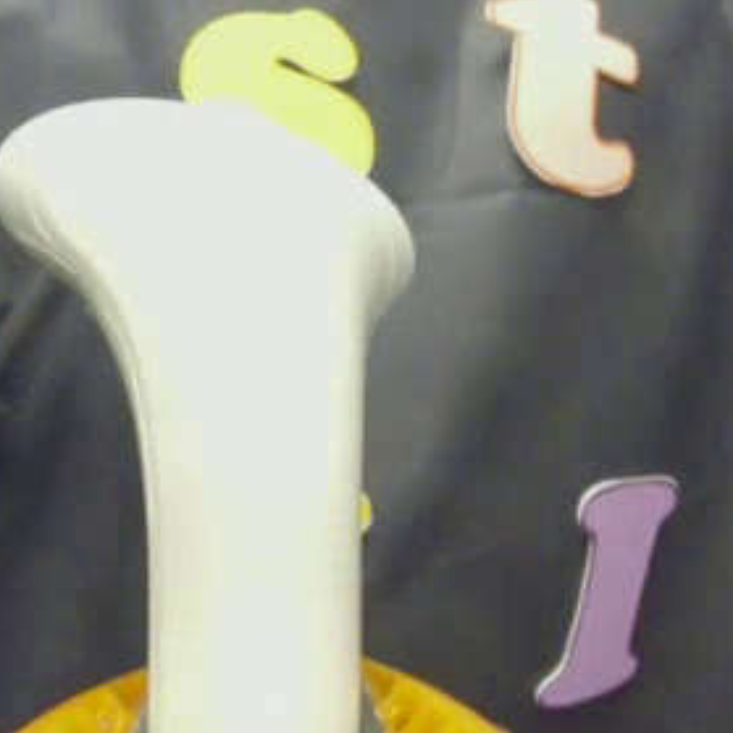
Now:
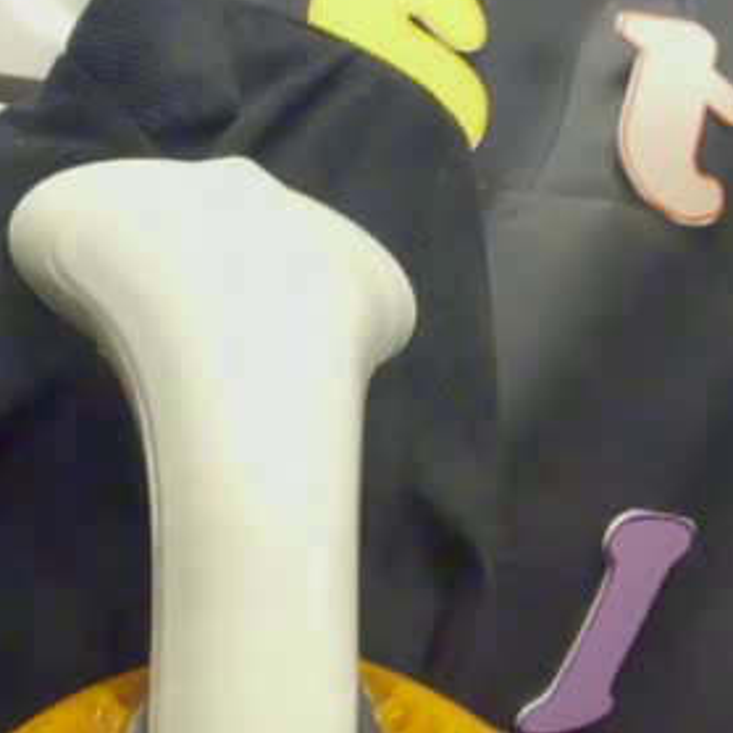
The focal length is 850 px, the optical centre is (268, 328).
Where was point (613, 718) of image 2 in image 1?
[639, 678]
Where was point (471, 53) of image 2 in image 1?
[346, 81]
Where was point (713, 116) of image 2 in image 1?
[607, 80]
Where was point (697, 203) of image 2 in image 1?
[605, 172]
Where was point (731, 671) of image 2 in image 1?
out of view
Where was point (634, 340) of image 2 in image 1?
[570, 320]
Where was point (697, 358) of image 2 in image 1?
[641, 324]
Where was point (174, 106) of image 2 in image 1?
out of view
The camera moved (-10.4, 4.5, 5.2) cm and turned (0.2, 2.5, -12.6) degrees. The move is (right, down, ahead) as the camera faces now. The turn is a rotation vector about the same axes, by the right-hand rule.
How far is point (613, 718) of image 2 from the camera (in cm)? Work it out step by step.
In image 1: (639, 678)
Lens distortion: too large to triangulate
Depth by eye ≈ 81.5 cm
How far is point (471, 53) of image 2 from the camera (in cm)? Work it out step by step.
In image 1: (346, 81)
Lens distortion: too large to triangulate
Depth by eye ≈ 83.9 cm
